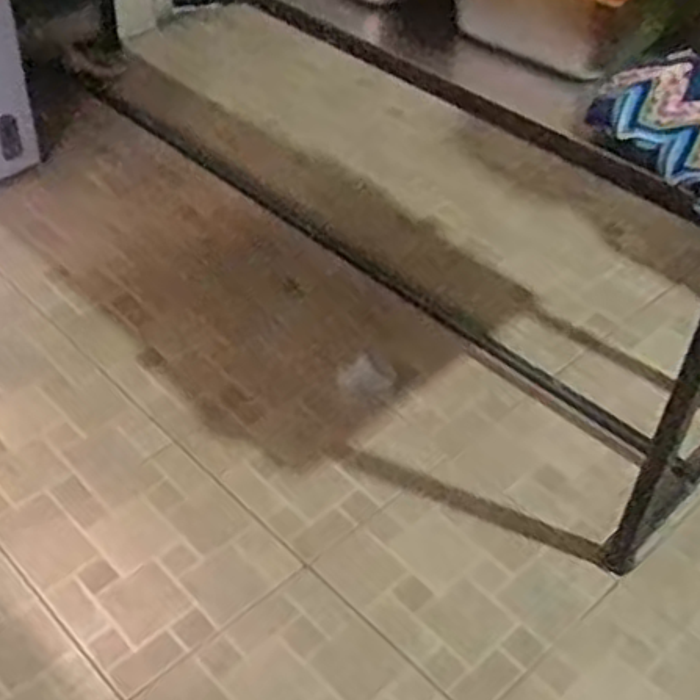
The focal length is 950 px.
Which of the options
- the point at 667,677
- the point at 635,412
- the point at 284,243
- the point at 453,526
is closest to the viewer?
the point at 667,677

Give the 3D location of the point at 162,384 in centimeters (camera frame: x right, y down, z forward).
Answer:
(-39.2, 7.2, 196.2)

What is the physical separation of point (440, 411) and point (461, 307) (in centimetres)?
29.3

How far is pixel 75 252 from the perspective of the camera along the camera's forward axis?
224.0 cm

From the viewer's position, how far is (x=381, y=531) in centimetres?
175.6

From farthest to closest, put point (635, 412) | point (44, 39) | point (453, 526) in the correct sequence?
point (44, 39) → point (635, 412) → point (453, 526)

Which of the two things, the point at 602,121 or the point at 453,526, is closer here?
the point at 602,121

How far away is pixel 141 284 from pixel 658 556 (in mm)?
1237

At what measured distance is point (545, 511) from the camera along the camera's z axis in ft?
5.962

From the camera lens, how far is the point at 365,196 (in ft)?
7.696

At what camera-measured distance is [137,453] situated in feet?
5.979

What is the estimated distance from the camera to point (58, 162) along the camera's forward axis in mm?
2436

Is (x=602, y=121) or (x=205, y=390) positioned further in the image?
(x=205, y=390)

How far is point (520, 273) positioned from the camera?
2244mm

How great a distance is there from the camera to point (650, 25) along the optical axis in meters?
1.335

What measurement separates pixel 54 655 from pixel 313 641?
1.400ft

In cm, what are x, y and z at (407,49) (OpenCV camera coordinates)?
(9.2, -48.4, 154.1)

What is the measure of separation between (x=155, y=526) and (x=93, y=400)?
35.0 cm

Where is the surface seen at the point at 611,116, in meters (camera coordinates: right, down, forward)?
(0.343, -0.307, 1.277)

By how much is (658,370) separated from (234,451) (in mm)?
925

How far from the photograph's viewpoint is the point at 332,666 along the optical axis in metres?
1.554

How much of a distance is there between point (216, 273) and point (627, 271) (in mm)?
973
